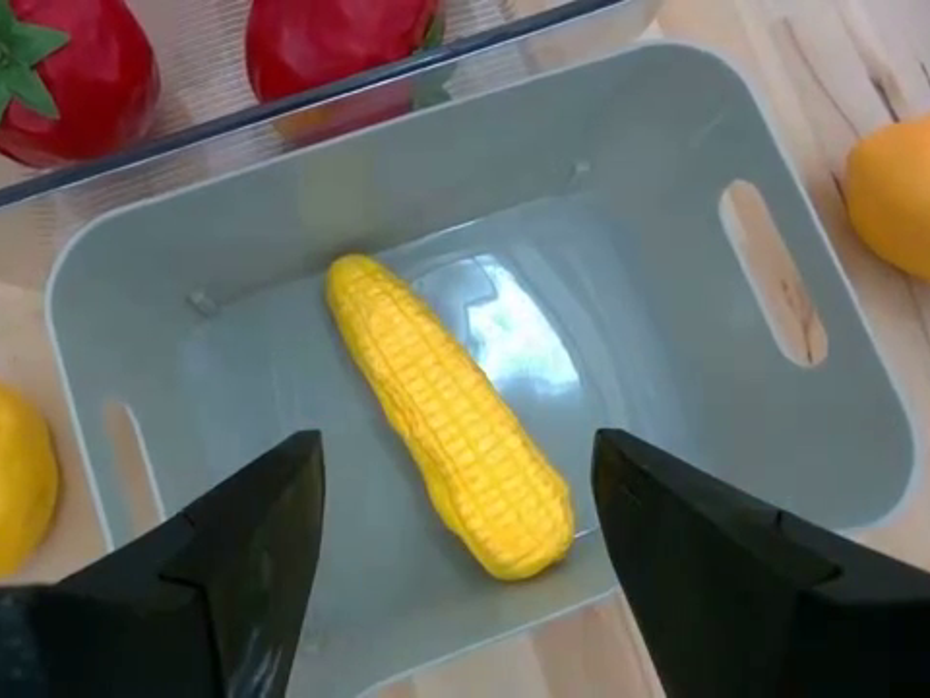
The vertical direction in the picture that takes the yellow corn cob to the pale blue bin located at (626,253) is up.
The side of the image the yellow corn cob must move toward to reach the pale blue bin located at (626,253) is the right.
